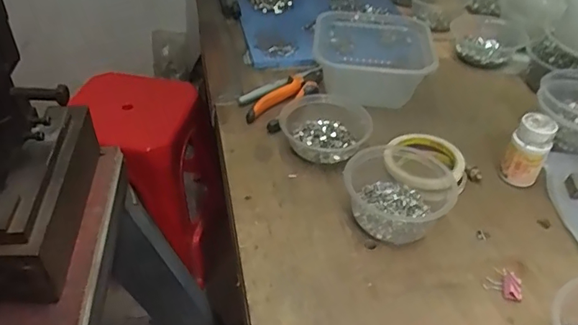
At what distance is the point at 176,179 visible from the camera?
1.14m

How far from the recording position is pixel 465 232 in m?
0.55

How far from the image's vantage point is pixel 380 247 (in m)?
0.53

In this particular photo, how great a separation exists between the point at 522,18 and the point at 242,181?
0.56 meters

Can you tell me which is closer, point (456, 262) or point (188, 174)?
point (456, 262)

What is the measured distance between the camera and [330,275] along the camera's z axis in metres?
0.50

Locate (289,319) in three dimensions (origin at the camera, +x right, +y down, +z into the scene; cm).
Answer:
(0.1, 14.5, 46.0)

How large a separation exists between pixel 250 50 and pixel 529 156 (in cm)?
46.0

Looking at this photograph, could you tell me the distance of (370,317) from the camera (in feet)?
1.53

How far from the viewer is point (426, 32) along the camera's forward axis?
2.440ft

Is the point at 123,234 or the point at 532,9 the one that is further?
the point at 532,9

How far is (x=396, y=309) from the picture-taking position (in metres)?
0.47

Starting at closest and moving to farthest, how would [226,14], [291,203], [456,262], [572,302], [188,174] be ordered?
[572,302] < [456,262] < [291,203] < [226,14] < [188,174]

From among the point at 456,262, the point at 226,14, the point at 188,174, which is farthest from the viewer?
the point at 188,174

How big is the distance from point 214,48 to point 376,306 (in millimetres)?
554

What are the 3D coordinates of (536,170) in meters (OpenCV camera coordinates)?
(0.293, 0.010, 0.589)

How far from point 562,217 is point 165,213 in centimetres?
88.8

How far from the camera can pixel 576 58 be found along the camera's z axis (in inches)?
27.90

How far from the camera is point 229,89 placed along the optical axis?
0.71m

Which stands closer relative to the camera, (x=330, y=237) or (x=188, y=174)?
(x=330, y=237)

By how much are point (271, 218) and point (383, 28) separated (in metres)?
0.42

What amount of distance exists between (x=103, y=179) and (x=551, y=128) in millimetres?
543

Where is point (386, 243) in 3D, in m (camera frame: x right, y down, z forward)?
(0.103, 0.085, 0.523)
